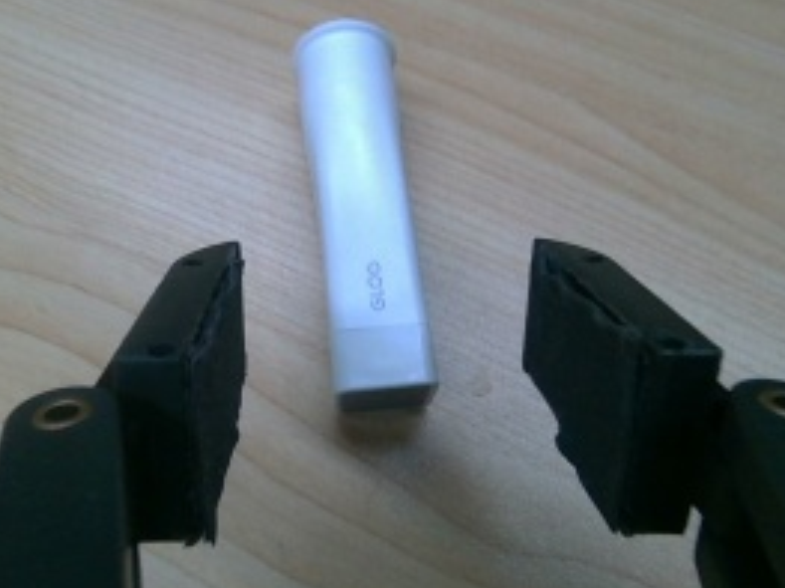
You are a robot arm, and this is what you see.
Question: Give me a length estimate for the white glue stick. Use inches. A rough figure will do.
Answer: 4 in.

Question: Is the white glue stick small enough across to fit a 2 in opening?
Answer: Yes.

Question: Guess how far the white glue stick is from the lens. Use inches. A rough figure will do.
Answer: 5 in.

